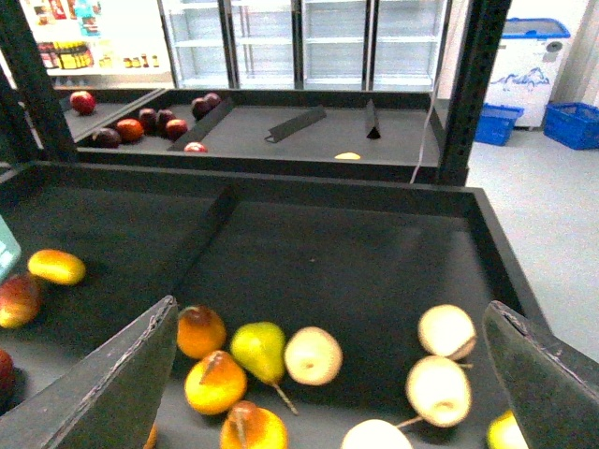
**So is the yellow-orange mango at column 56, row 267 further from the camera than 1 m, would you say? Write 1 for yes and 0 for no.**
0

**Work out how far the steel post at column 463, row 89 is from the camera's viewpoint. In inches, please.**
28.5 in.

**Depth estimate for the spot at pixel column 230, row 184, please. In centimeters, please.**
93.8 cm.

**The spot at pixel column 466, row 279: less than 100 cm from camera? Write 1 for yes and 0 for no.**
1

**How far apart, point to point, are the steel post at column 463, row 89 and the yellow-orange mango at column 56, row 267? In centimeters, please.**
83.9 cm.

